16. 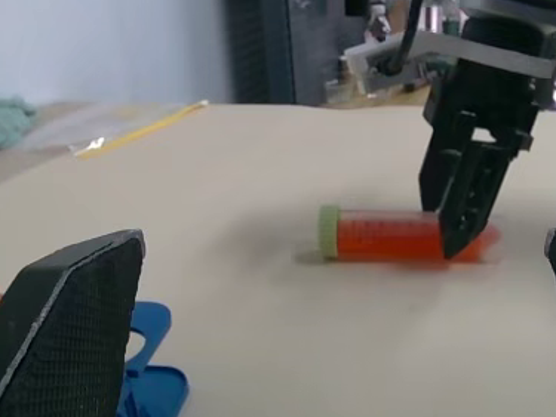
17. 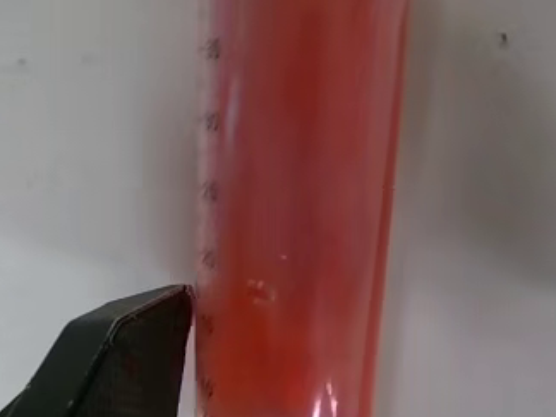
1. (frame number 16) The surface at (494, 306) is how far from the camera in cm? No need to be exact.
Looks like 31 cm.
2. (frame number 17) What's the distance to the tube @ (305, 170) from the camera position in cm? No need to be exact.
9 cm or so.
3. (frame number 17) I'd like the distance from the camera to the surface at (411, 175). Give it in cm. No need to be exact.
10 cm.
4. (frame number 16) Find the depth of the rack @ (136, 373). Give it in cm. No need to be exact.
The camera is 23 cm from the rack @ (136, 373).
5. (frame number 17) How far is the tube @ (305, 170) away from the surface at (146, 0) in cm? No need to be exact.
Roughly 4 cm in a straight line.
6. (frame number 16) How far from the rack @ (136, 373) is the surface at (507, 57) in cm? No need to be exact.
Around 25 cm, point to point.
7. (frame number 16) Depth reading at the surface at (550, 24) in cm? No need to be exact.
Its depth is about 31 cm.
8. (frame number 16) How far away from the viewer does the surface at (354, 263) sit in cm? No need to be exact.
Somewhere near 37 cm.
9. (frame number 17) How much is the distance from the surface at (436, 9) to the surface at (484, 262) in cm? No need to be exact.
Estimated: 4 cm.
